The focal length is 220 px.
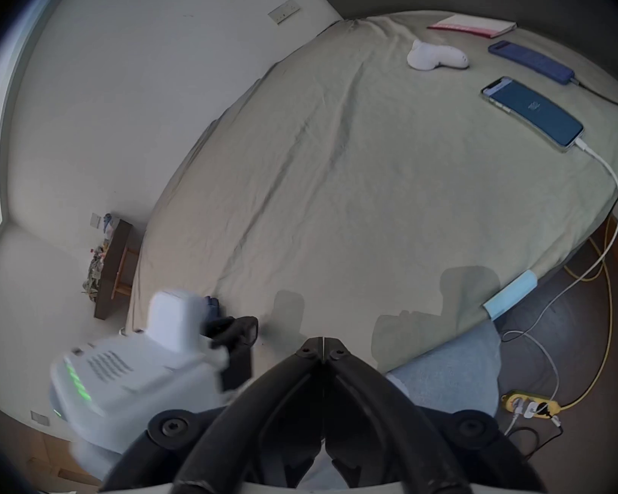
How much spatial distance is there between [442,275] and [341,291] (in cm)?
10.1

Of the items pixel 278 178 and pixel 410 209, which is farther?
pixel 278 178

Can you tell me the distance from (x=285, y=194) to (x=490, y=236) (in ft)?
0.953

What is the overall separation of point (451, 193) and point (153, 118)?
1670 mm

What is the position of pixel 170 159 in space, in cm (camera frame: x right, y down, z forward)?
(-102.7, -63.9, 130.7)

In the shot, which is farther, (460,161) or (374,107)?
(374,107)

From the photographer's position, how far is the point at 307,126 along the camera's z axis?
39.8cm

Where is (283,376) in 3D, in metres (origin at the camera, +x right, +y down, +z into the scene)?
(-0.010, 0.048, 0.071)

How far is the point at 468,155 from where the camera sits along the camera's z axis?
0.178m

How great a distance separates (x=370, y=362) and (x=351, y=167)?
237 mm

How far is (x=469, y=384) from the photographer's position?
112mm

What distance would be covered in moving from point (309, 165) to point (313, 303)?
0.730 feet

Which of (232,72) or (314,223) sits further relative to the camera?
(232,72)

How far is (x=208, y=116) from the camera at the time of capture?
1169 millimetres

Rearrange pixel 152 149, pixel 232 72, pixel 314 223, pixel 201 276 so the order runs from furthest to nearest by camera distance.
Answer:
1. pixel 152 149
2. pixel 232 72
3. pixel 201 276
4. pixel 314 223

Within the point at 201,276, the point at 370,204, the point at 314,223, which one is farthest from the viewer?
the point at 201,276

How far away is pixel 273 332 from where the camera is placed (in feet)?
0.820

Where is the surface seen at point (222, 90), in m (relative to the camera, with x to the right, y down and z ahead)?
(-0.562, -0.985, 1.065)

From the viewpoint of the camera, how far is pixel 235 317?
30.6cm

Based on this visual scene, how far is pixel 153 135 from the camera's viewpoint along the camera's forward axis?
1116mm

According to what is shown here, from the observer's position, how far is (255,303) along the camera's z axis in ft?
0.948

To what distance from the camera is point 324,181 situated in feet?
0.977

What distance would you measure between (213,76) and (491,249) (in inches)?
60.61
